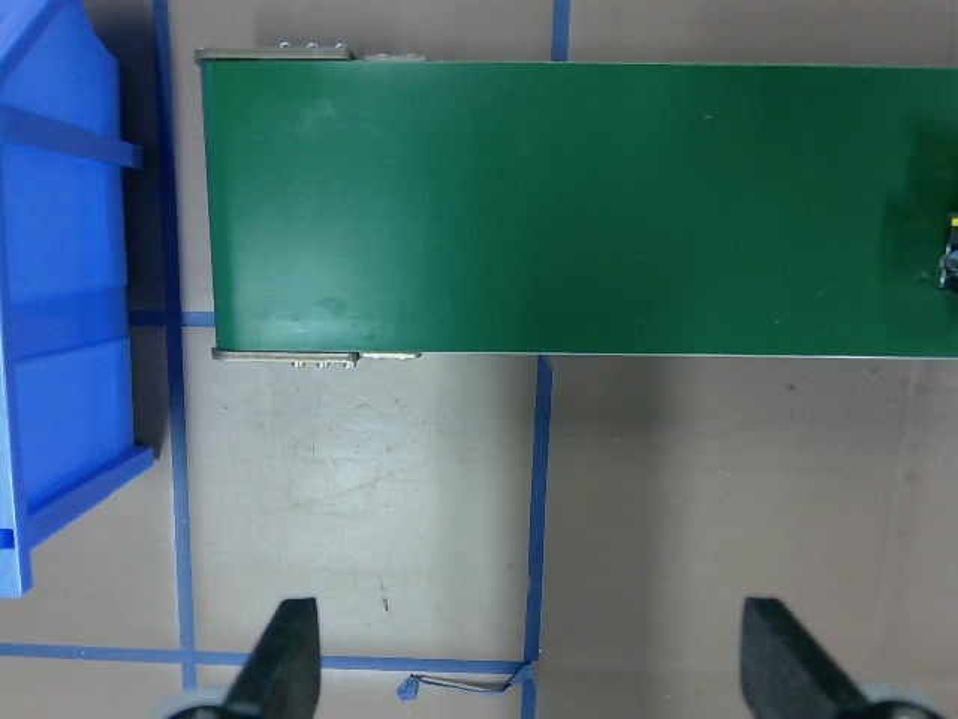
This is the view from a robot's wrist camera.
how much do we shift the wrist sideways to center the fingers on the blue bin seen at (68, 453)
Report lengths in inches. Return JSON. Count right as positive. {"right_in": -9.5}
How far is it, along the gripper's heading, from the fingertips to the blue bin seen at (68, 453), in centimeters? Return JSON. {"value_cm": 21.7}
